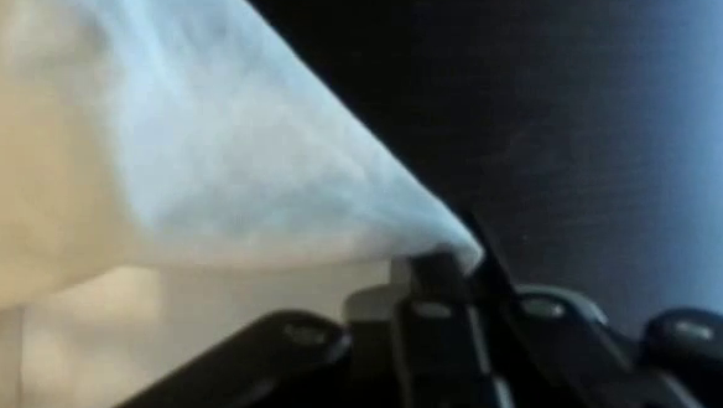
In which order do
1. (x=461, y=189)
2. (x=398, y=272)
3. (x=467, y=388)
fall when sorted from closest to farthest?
1. (x=467, y=388)
2. (x=398, y=272)
3. (x=461, y=189)

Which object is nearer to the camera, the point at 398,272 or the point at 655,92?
the point at 398,272

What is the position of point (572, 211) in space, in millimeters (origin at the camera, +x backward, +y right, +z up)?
(-303, 68, -2)

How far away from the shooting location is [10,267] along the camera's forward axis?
0.541 ft

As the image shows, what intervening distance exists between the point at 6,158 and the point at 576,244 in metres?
0.199

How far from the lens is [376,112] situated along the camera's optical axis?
0.259m

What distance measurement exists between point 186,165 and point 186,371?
56mm

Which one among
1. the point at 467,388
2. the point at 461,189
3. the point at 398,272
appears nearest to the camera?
the point at 467,388

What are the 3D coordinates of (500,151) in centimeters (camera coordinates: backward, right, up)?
(-28.3, 4.2, 1.6)

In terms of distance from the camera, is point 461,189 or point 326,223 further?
point 461,189

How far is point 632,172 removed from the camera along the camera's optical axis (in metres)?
0.312

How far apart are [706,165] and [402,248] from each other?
0.208 meters

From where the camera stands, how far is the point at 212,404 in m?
0.106

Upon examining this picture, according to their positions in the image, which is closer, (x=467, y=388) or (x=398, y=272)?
(x=467, y=388)

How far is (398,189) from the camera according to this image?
162 millimetres

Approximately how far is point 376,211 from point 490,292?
26 mm

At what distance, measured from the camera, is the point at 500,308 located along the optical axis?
140mm

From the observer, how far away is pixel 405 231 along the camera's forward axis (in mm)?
158

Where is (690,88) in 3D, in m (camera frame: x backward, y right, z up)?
(-0.318, 0.111, 0.039)

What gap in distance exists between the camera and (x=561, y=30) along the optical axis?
286 mm

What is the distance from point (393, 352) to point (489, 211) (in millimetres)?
170

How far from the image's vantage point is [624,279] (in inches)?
12.58
